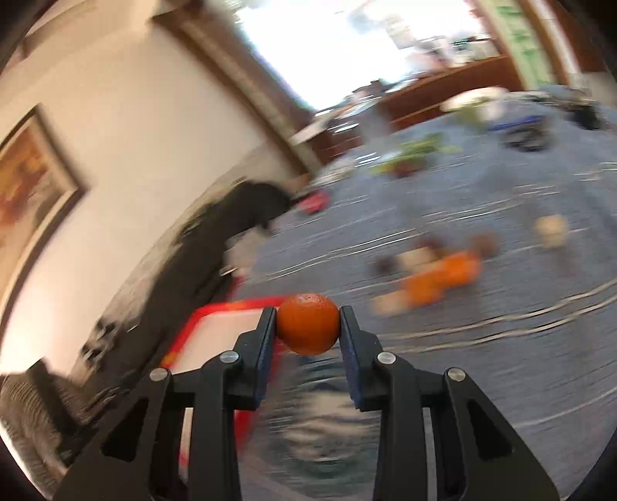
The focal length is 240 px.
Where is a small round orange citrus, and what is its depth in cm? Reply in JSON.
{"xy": [307, 319], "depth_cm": 10.2}
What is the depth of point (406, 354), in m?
0.175
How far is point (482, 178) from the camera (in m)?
0.249
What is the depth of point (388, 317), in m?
0.217
